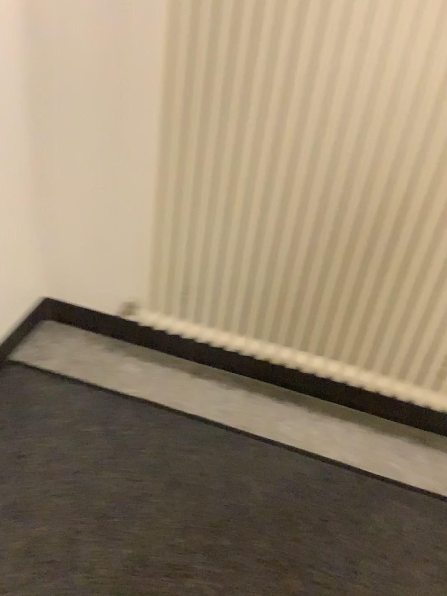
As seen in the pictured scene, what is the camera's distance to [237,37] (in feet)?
4.91

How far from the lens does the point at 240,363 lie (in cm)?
210

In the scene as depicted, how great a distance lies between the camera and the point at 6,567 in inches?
56.6

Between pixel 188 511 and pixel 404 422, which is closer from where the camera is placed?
pixel 188 511

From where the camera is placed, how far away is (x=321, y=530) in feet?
5.36

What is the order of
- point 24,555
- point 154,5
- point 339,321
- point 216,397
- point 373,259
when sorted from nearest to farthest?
point 24,555 → point 154,5 → point 373,259 → point 339,321 → point 216,397

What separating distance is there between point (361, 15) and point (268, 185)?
1.45ft

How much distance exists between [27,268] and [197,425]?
0.69m

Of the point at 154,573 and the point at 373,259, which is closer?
the point at 154,573

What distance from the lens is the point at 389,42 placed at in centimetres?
143

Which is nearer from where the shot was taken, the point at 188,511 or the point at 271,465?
the point at 188,511

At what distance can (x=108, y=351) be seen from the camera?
6.90 feet

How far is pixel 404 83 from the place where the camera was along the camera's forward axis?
143cm

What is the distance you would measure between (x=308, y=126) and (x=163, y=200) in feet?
1.53

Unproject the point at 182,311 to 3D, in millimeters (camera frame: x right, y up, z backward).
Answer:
(-126, -42, -1981)

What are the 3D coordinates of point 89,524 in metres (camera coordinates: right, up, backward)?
(-0.33, -0.55, -1.56)

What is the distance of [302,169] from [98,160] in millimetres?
596

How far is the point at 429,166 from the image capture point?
4.96ft

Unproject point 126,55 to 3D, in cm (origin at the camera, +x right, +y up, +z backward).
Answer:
(-25, 62, -167)

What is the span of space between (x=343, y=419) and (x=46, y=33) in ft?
4.48

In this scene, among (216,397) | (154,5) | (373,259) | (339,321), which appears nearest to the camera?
(154,5)

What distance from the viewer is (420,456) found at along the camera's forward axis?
6.16 feet

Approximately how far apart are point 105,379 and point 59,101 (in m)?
0.82
